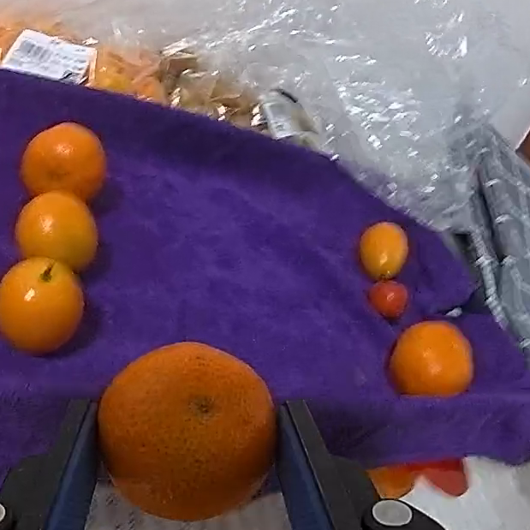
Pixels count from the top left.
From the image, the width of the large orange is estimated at 3.8 cm.
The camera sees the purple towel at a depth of 27.4 cm.
